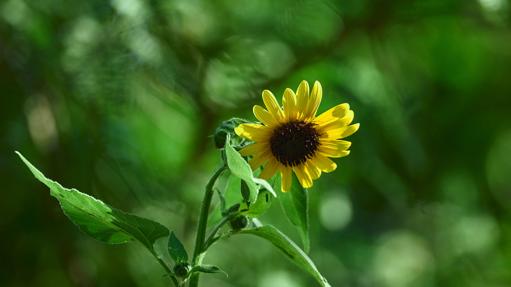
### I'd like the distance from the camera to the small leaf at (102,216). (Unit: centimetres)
22 cm

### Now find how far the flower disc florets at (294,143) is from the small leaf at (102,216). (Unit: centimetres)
12 cm

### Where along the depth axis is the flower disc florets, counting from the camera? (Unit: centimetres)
25 cm

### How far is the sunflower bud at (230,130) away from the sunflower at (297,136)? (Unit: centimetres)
4 cm

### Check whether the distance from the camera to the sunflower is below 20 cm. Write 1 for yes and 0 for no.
0

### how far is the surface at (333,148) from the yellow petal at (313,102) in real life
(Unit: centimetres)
3 cm

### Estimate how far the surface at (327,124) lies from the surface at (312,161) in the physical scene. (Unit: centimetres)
3 cm

